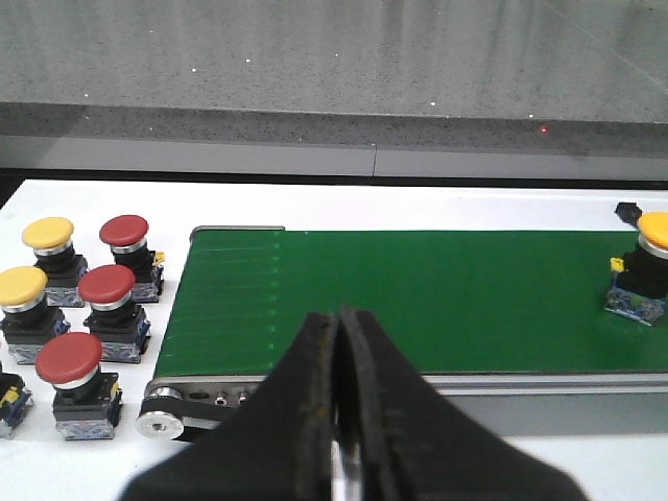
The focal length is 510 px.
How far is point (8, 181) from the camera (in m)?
0.61
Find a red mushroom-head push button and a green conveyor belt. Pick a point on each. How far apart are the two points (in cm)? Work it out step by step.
Red mushroom-head push button: pixel (68, 360), depth ≈ 31.6 cm
Green conveyor belt: pixel (467, 302), depth ≈ 37.7 cm
Offset in the image plane ≈ 26.2 cm
Depth offset = 37.7 - 31.6 = 6.1 cm
Straight-line distance = √(offset in the image plane² + depth offset²) = √(26.2² + 6.1²) = 26.9 cm
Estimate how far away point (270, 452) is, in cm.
6.2
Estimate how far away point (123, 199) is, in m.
0.58
